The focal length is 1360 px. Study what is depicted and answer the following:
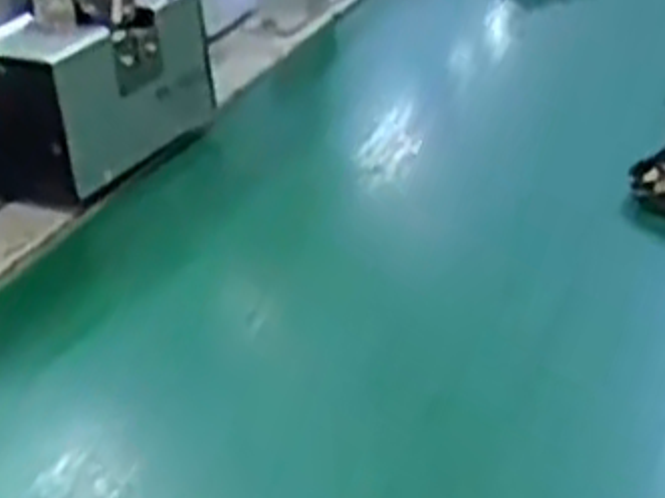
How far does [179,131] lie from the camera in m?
0.751

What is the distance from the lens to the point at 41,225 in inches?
26.47

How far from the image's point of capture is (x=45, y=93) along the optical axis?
660 mm

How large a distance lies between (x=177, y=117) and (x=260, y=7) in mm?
239

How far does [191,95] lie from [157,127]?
0.114 feet

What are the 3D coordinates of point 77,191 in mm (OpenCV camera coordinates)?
(-129, -29, 684)

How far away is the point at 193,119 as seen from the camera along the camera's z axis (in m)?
0.760

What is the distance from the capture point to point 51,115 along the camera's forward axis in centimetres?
66.5

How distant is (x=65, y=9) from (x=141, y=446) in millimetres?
451

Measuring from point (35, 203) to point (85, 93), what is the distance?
2.62 inches

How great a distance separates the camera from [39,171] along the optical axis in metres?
0.685

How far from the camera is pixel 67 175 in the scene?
0.679m

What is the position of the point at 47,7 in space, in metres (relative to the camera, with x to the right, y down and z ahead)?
(-0.146, -0.124, 0.690)

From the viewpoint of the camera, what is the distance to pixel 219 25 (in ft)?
3.217

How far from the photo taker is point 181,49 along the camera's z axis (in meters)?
0.734

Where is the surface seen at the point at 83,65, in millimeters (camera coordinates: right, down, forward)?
(-123, -91, 669)

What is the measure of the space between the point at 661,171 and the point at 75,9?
0.991ft
